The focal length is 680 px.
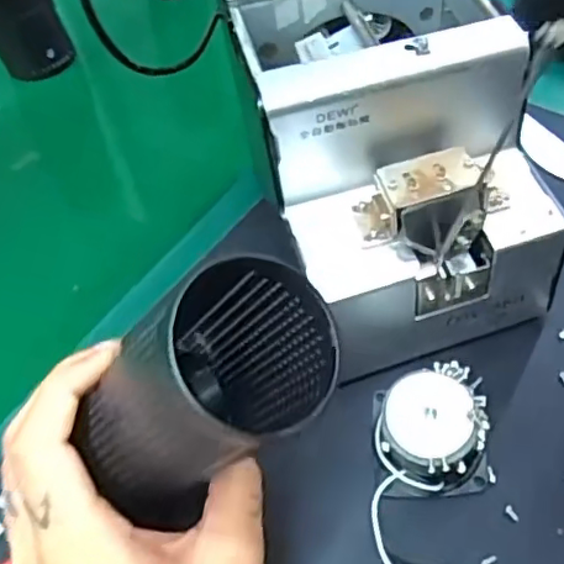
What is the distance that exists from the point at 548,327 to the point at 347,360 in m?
0.11

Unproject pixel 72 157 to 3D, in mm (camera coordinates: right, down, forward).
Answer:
(-180, -113, 621)

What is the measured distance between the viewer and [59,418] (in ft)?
0.84

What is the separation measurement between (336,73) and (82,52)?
39.0cm

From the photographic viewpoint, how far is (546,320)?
359 millimetres

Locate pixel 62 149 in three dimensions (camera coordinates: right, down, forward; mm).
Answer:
(-187, -118, 615)

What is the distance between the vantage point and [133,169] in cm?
66.5

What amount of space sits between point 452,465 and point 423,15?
9.05 inches

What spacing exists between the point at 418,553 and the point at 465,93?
0.662 ft

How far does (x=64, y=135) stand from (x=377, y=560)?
0.45 meters

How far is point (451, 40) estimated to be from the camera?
285mm

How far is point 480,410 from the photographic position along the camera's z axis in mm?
313

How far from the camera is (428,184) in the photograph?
294 millimetres

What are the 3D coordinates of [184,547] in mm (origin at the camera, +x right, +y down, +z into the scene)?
(-31, 90, 265)

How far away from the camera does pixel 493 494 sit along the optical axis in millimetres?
318

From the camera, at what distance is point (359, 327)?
1.059 ft

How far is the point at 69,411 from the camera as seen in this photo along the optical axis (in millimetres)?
258
